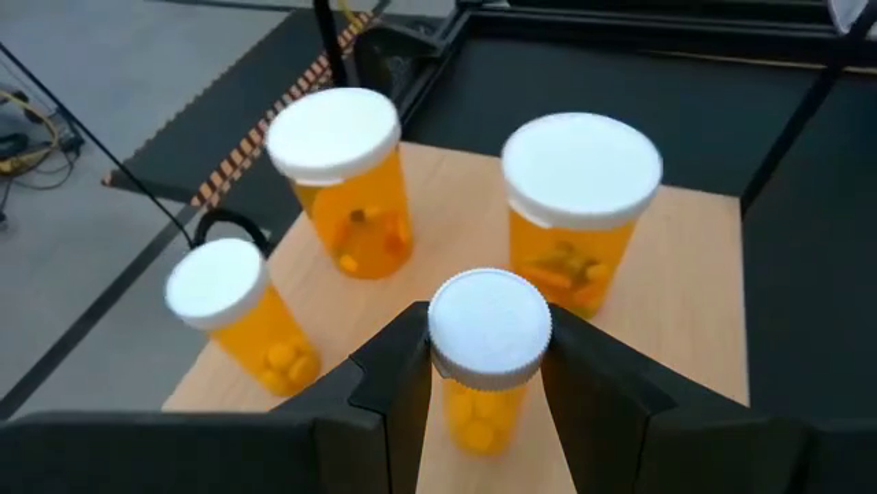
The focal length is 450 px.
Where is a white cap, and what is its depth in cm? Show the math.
Pixel: (583, 166)
Opposite edges: (503, 171), (661, 171)
Apparent size = 661 - 503 = 158 px
Actual size ≈ 4.4 cm
Depth = focal length · actual size / apparent size = 450 · 4.4 / 158 = 12.5 cm
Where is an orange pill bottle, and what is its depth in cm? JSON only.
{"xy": [333, 132], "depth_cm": 14.9}
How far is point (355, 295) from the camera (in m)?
0.184
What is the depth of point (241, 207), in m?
1.521
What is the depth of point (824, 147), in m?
0.271
